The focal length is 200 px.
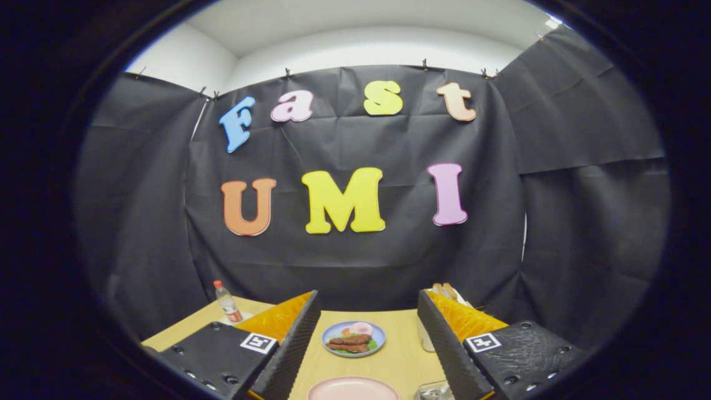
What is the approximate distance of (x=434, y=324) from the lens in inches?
3.60

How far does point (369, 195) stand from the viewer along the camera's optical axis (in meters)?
0.80

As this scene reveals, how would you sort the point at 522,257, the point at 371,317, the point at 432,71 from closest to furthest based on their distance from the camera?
1. the point at 371,317
2. the point at 522,257
3. the point at 432,71

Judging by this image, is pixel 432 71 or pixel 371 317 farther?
pixel 432 71

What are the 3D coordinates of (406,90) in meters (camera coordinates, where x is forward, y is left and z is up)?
(0.812, -0.231, 0.610)

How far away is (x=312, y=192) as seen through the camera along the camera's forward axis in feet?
2.68

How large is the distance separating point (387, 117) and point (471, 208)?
23.11 inches

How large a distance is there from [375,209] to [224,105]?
3.794 feet

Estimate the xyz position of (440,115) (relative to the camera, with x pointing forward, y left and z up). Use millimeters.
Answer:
(785, -376, 449)

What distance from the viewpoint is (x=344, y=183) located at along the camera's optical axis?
2.657 feet

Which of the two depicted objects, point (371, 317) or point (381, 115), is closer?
point (371, 317)

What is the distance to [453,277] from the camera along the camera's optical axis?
754 millimetres

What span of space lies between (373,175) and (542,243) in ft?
2.77

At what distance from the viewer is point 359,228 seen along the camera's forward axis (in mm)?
792

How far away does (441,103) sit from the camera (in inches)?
31.08

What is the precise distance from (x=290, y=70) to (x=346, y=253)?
3.792 ft

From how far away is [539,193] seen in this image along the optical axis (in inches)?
23.69
